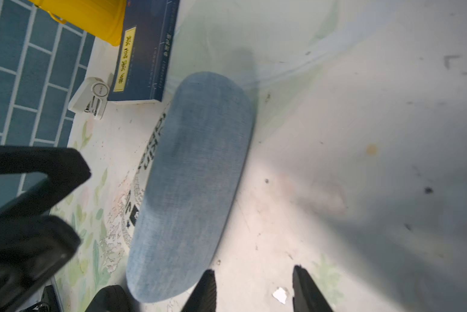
Is the blue book at (149,35) on the gripper's right or left side? Left.
Is the yellow pencil cup at (80,1) on the gripper's right or left side? Left.
Along the gripper's axis, how far is the blue book at (149,35) ahead of the jaws? A rough figure will do. Write numbers in words. Twenty-six centimetres.
In this camera frame, is the blue book at (149,35) above or below where the gripper is pointing, i.e. should it move up or down? Up.
